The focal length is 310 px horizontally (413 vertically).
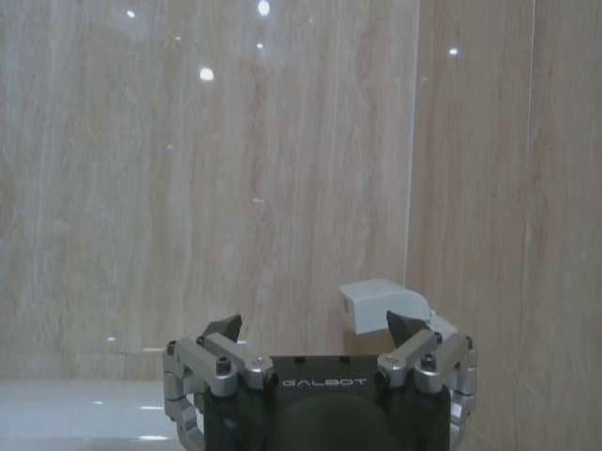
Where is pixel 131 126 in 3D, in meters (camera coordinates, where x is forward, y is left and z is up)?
(0.441, 0.251, 0.118)

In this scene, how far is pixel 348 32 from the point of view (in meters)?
0.52

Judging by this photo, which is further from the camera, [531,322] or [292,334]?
[292,334]

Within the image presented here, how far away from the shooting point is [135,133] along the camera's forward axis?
441 mm

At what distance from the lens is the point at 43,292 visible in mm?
400

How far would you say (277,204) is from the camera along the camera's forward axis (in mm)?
465

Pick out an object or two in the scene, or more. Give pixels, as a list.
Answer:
- white wall box [382,303]

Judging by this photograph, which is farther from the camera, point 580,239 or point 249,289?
point 249,289

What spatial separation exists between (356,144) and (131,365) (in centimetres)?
41.2

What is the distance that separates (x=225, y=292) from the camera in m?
0.44

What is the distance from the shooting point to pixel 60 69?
0.43 m

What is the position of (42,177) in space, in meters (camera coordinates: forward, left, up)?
(0.414, 0.358, 0.059)

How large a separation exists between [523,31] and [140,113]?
522mm

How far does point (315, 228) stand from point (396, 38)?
0.975 feet

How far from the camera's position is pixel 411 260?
1.616 feet

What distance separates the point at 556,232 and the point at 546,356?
0.10 m

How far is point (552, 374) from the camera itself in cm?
30.4
